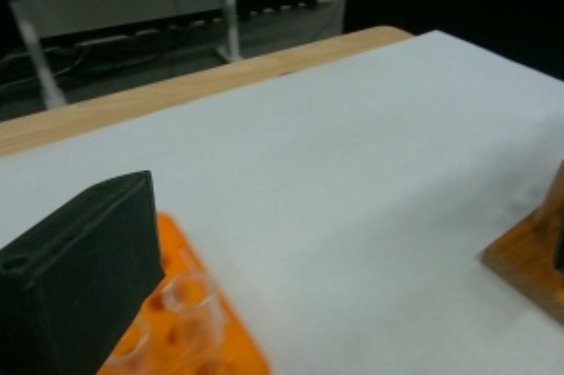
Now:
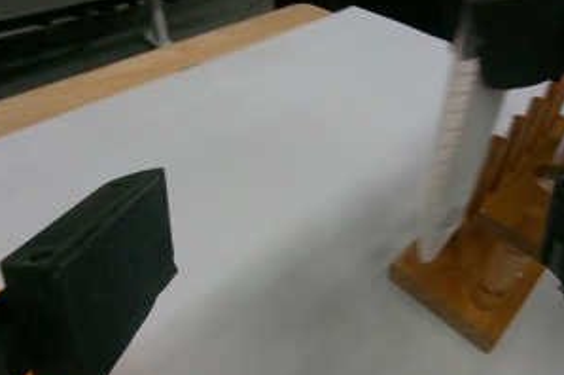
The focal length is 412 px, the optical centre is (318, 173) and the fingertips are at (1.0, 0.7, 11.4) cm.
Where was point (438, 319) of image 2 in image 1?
[528, 300]
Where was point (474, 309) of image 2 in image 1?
out of view
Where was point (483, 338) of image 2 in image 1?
out of view
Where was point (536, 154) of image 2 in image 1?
out of view
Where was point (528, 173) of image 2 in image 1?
out of view
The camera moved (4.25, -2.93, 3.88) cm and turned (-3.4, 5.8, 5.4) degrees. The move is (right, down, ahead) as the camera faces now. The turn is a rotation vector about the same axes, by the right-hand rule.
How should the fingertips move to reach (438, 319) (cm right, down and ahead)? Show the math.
In image 1: (528, 300)
Lens distortion: small
With the camera's turn undone = (528, 300) rotated by (3.4, -5.8, -5.4) degrees = (484, 252)
Shift in y = 252 − 319 = -67 px
Pixels from centre = 252 − 173 = 79 px
Depth = (focal length × move down − pixels from centre × move ahead) / shift = (412 × (-2.93) − 79 × 3.88) / (-67) = (-1207.16 − 306.52) / (-67) = -1513.68 / (-67) = 22.6 cm
Right of the camera = (x − centre x) × depth / focal length = (438 − 318) × 22.6 / 412 = 6.6 cm
Down from the camera = (y − centre y) × depth / focal length = (319 − 173) × 22.6 / 412 = 8.0 cm
Offset = (right, down, depth) − fingertips = (6.6, 8.0, 22.6) − (1.0, 0.7, 11.4) = (5.6, 7.3, 11.2) cm
Is that point where the fingertips would close? no
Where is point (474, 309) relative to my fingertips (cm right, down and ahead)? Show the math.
In image 1: out of view, so can't triangulate
Estimated depth ≈ 21.9 cm
Right of the camera = (x − centre x) × depth / focal length = (474 − 318) × 21.9 / 412 = 8.3 cm
Down from the camera = (y − centre y) × depth / focal length = (309 − 173) × 21.9 / 412 = 7.2 cm
Offset = (right, down, depth) − fingertips = (8.3, 7.2, 21.9) − (1.0, 0.7, 11.4) = (7.3, 6.5, 10.5) cm
Is that point where the fingertips would close? no
